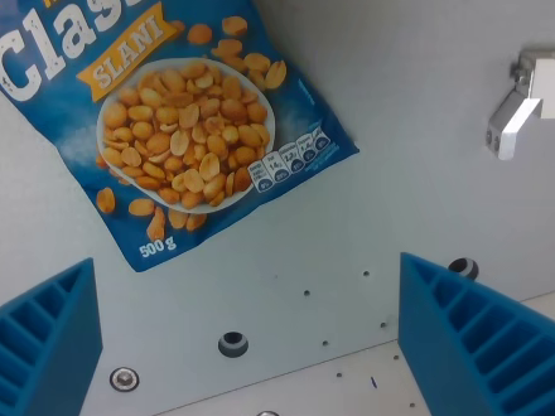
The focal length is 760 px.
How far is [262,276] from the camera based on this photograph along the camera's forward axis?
14.19 inches

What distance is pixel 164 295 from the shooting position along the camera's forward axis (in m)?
0.361

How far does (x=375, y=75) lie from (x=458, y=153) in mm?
53

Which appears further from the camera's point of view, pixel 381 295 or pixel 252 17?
pixel 381 295

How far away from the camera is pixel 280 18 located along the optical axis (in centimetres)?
31.2

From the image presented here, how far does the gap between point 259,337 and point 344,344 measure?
0.140 ft

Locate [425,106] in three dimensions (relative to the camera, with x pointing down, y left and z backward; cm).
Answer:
(-4.3, -6.3, -33.2)

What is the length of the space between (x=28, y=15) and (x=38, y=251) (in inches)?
4.32

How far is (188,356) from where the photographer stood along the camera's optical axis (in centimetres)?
37.6

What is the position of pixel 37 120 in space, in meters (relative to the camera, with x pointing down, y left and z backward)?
(-0.036, 0.099, -0.312)

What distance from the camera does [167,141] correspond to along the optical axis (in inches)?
12.52

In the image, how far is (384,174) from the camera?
1.126 feet

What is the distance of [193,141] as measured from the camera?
1.055 feet

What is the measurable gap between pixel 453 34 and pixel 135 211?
154 millimetres

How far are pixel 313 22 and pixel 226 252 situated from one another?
0.365 ft

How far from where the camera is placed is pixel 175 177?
0.328 meters

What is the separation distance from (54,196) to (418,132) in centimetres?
16.3

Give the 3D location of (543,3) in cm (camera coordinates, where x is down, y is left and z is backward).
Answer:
(-8.3, -10.7, -31.7)

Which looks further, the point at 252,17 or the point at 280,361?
the point at 280,361

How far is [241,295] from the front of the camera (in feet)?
1.194
